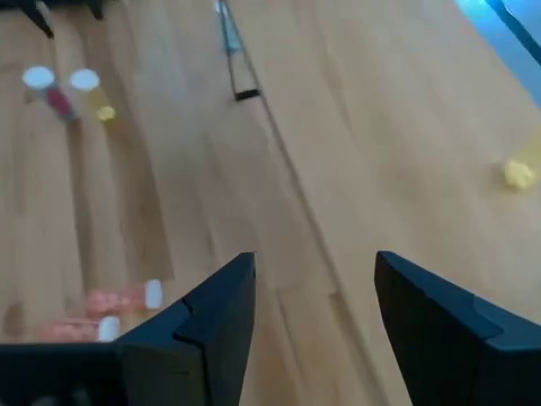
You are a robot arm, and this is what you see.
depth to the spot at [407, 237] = 0.23 m
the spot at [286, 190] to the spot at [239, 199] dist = 0.05 m
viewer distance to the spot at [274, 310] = 0.35 m
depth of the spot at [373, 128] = 0.26 m
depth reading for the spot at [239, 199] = 0.40 m
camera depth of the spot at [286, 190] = 0.41 m
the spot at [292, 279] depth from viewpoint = 0.36 m
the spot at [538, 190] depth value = 0.24 m
